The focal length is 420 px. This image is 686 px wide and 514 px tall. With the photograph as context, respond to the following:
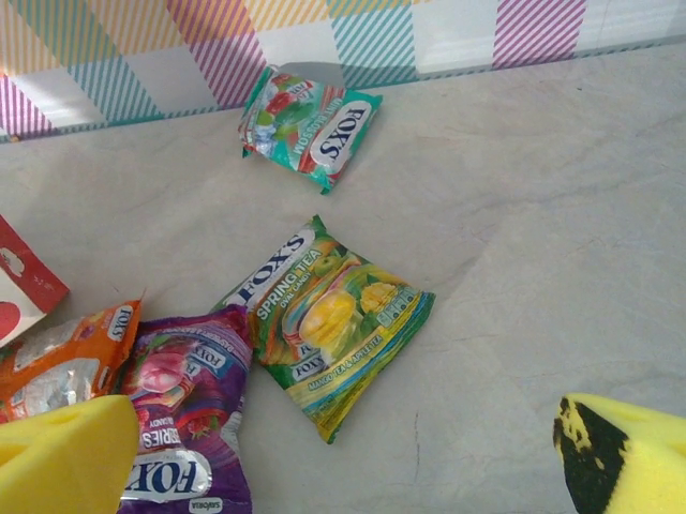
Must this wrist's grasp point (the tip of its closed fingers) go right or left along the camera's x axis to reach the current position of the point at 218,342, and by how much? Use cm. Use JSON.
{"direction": "left", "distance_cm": 9.2}

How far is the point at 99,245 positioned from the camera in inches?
18.26

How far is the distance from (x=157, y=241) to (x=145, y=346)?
0.468 feet

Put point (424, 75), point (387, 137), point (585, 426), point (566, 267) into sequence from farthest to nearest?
point (424, 75), point (387, 137), point (566, 267), point (585, 426)

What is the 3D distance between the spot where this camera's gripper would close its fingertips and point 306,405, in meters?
0.229

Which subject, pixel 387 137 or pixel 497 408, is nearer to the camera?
pixel 497 408

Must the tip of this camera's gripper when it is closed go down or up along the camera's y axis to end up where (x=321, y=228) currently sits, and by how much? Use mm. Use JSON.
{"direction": "up", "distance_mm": 61}

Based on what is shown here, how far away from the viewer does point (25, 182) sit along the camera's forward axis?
0.555m

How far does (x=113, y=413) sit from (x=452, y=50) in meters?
0.506

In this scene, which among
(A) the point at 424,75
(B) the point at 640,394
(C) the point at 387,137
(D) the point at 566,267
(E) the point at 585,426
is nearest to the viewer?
(E) the point at 585,426

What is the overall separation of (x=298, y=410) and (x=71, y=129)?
55.8 centimetres

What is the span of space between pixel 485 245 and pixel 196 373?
0.255 metres

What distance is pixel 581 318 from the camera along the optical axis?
0.316 meters

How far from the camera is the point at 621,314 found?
1.022ft

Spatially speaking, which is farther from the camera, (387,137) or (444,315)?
(387,137)

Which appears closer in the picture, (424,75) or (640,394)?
(640,394)

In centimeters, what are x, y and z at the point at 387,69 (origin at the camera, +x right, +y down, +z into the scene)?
(5.9, -22.7, 50.2)

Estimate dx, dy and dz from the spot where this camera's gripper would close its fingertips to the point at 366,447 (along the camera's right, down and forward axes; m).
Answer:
(0.019, 0.101, 0.209)

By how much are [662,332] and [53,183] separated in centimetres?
66.5

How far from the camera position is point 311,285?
1.092ft

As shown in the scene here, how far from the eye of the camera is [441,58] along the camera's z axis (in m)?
0.485

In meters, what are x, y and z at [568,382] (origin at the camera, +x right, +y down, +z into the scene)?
(0.163, 0.088, 0.295)

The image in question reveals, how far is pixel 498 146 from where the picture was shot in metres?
0.417

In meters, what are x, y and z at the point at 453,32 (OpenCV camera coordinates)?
(0.127, -0.248, 0.459)

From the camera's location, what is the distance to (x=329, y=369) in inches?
12.33

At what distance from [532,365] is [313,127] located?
302mm

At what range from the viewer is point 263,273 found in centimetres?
35.9
